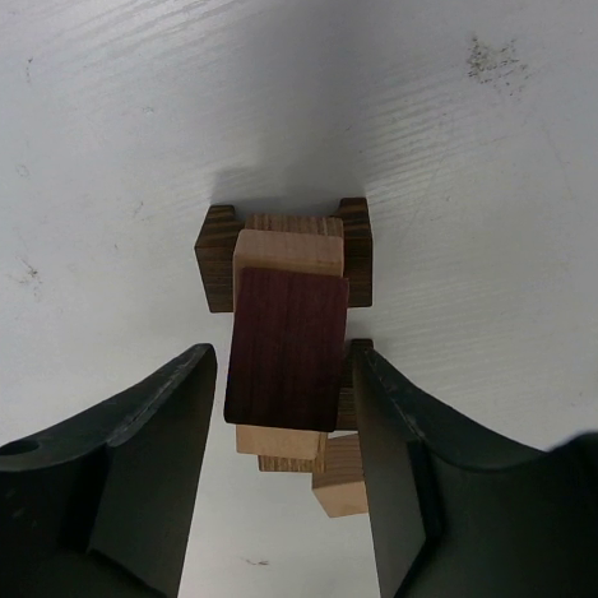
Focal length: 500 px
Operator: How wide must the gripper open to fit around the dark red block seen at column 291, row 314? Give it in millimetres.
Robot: 30 mm
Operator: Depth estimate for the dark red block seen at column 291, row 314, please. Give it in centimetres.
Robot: 13.3 cm
